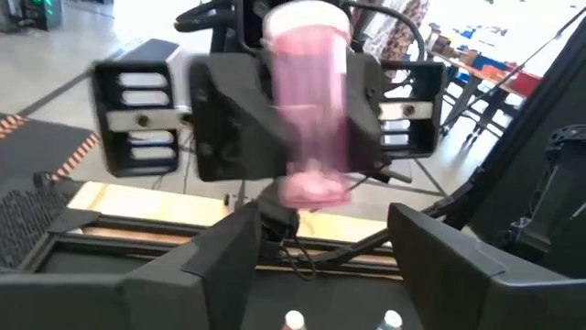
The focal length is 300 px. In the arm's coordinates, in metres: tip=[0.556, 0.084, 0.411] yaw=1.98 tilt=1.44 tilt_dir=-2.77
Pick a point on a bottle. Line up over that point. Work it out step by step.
Bottle: at (309, 109)
Going straight down, the gripper lands at: (322, 219)
Offset right in the picture ≈ -0.016 m
Offset up in the picture ≈ 0.001 m
Picture right, in the arm's axes = (cos(yaw), sin(yaw)) = (cos(1.98), sin(1.98)) = (-0.398, 0.917)
Picture up, in the arm's axes = (-sin(yaw), cos(yaw)) = (-0.917, -0.398)
Move = offset right × picture right + offset up × picture up = -0.016 × (-0.398, 0.917) + 0.001 × (-0.917, -0.398) = (0.005, -0.015) m
Goal = tip + move = (0.556, 0.084) + (0.005, -0.015) = (0.561, 0.069) m
Distance to move = √(0.005² + (-0.015)²) = 0.016 m
Lined up before moving (within 0.02 m)? 0.016 < 0.02, so yes
